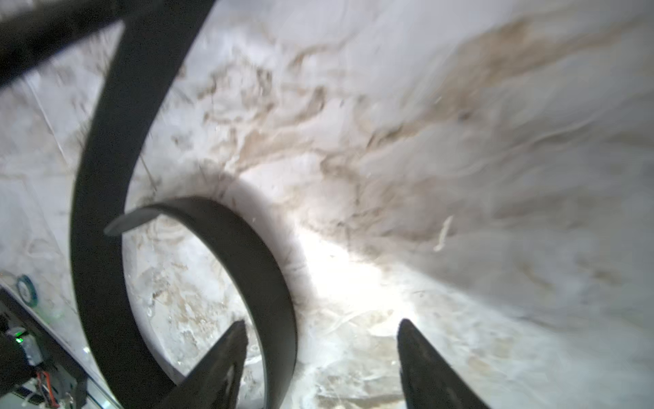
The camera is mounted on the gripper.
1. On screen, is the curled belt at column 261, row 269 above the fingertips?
Yes
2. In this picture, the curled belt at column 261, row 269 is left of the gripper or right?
Left
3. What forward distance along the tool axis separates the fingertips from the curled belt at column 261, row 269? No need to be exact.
~4 centimetres
